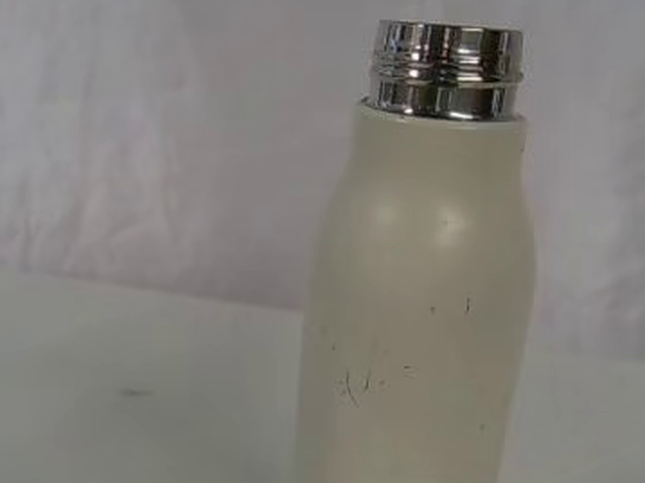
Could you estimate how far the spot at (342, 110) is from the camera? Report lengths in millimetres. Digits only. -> 591
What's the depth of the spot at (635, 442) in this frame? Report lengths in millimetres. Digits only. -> 424
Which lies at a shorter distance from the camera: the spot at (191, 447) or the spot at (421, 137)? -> spot at (421, 137)
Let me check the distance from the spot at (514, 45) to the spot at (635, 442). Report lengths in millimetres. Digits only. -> 328
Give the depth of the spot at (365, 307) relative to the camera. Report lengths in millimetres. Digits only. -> 189
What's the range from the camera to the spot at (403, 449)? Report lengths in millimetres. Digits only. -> 195
